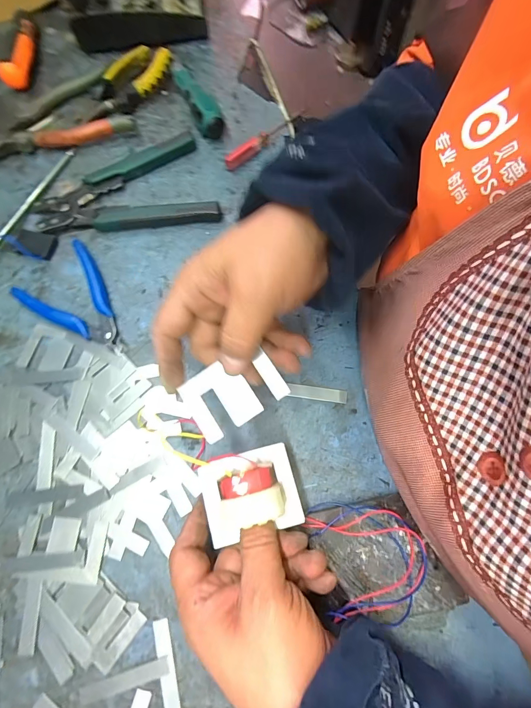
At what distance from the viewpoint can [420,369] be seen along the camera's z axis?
0.676 feet

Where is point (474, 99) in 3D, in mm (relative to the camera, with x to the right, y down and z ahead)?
(108, -131, 181)

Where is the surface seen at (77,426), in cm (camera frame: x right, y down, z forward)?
(-16.2, 6.2, 30.4)

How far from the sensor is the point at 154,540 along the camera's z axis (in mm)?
283

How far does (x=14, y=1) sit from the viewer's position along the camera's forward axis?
587 millimetres

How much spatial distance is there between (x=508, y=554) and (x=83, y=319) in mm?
359

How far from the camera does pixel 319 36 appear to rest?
5.542ft

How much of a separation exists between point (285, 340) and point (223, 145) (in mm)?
275

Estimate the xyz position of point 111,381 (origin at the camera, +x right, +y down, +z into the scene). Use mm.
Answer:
(-139, 25, 317)

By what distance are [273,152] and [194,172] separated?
0.303ft

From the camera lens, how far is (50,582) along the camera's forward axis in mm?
271

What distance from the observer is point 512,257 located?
0.166 meters

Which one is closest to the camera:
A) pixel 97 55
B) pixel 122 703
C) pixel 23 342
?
pixel 122 703

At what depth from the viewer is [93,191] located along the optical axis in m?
0.368

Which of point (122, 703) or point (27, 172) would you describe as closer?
point (122, 703)

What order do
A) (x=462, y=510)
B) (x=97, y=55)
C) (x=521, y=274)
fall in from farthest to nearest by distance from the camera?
(x=97, y=55), (x=462, y=510), (x=521, y=274)

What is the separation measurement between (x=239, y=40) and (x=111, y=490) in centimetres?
54.6

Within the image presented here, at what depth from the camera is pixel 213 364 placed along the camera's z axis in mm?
249

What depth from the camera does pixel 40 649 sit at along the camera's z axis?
259 mm

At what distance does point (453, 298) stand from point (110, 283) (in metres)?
0.301

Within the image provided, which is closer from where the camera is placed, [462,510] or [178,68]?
[462,510]

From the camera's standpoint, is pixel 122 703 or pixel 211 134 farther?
pixel 211 134

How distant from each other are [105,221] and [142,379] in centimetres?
16.6
